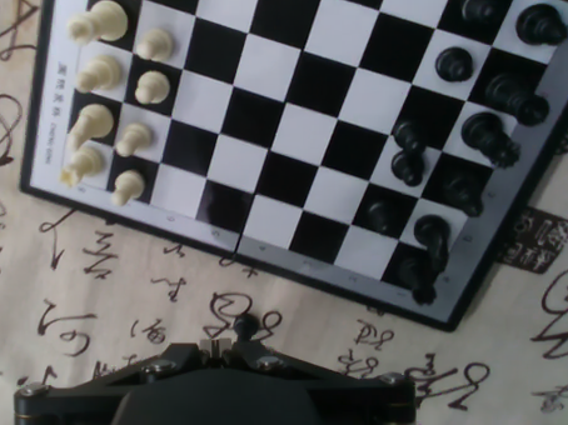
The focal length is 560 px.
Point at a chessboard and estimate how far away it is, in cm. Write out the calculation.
Position in the image: (337, 110)
Edge pixels: (33, 93), (549, 157)
Span in pixels = √((549 - 33)² + (157 - 93)²) = 520 px
Actual span ≈ 22.2 cm
Distance = focal length × actual span / span in pixels = 560 × 22.2 / 520 = 23.9 cm
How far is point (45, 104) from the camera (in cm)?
25.6
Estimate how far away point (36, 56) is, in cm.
24.9
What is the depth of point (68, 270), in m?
0.30
